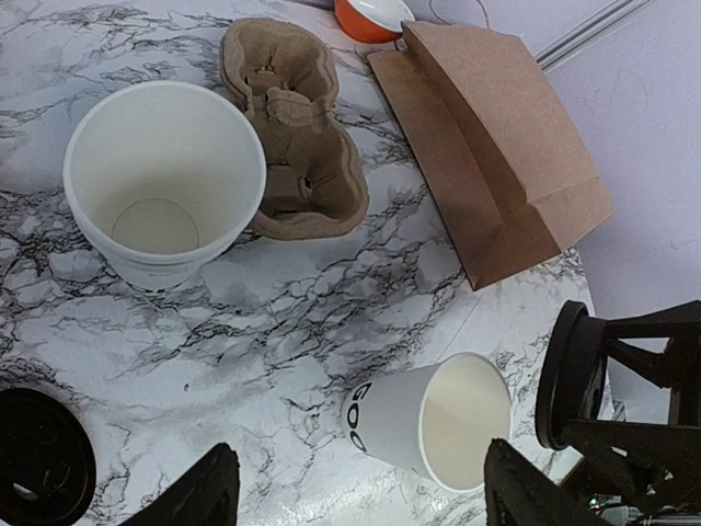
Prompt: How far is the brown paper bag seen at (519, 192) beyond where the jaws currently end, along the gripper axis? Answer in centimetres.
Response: 26.4 cm or so.

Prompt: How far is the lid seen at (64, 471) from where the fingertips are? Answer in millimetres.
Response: 209 mm away.

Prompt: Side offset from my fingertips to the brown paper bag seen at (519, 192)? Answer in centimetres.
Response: Estimate: 15.3 cm right.

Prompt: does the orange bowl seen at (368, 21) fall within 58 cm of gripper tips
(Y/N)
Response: Y

